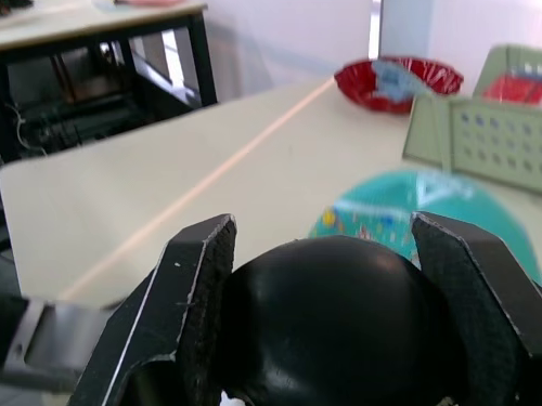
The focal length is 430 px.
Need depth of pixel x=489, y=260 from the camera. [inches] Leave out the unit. 2.6
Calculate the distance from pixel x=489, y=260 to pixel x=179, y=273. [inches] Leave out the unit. 1.9
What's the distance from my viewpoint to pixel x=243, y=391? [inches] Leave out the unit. 2.7
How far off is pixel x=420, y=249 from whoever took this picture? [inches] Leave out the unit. 3.5
